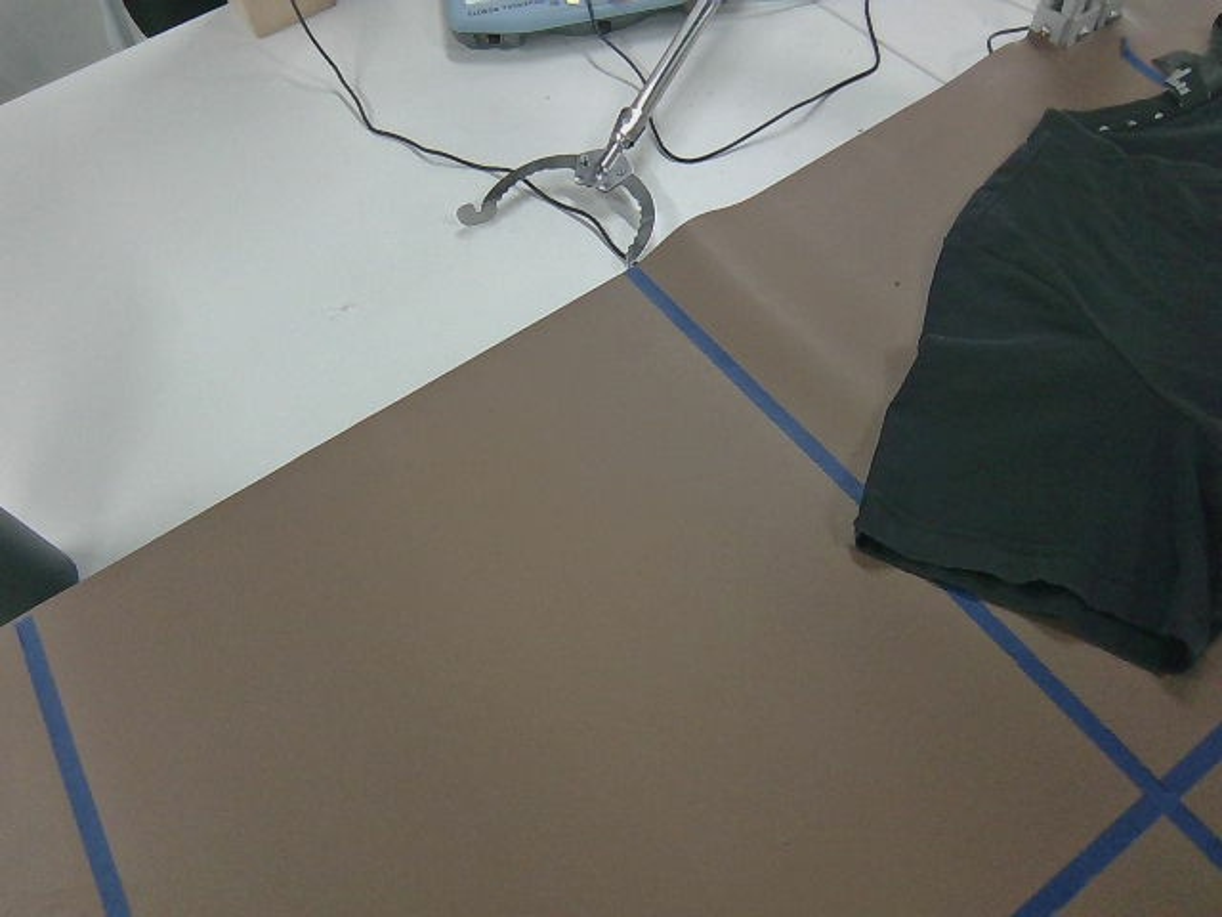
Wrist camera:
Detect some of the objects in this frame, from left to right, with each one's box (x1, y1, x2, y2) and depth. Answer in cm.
1. metal clamp stand: [458, 0, 722, 264], 73.7 cm
2. dark green shorts: [857, 99, 1222, 671], 47.6 cm

